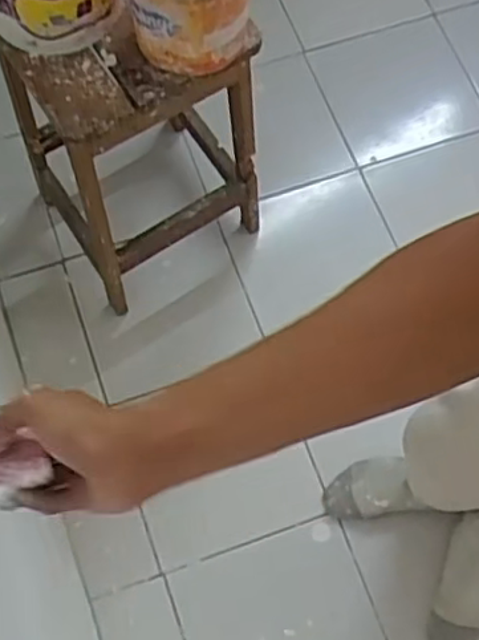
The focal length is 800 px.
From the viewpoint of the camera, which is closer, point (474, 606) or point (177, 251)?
point (474, 606)

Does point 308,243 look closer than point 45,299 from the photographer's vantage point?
No

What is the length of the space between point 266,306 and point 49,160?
0.526 metres

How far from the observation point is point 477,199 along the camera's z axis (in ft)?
5.436

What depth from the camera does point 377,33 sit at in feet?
5.331

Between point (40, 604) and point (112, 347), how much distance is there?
0.438 metres

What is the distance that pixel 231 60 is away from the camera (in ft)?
3.325

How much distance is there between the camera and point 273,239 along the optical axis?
1.510m

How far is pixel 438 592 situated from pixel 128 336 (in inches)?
26.16

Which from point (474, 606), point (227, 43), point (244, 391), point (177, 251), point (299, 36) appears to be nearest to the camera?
point (244, 391)

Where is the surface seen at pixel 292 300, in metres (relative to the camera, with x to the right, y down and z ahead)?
(0.110, -0.039, 1.650)

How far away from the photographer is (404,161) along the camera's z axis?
152.9 cm

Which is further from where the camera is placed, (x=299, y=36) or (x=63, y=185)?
(x=299, y=36)

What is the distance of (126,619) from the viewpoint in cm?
123.2

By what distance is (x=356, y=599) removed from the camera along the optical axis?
125.7 centimetres

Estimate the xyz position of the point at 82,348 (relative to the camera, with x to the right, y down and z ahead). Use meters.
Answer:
(-0.273, 0.050, 1.386)

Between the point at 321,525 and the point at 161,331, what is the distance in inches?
17.15

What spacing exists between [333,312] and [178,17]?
1.846ft

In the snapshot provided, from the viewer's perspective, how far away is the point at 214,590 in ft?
4.133

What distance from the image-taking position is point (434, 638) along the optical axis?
1.229 m

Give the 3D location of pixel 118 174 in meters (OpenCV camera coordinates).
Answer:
(-0.227, -0.273, 1.510)

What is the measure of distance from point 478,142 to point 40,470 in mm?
1289

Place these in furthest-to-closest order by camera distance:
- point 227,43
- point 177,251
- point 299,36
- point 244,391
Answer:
1. point 299,36
2. point 177,251
3. point 227,43
4. point 244,391
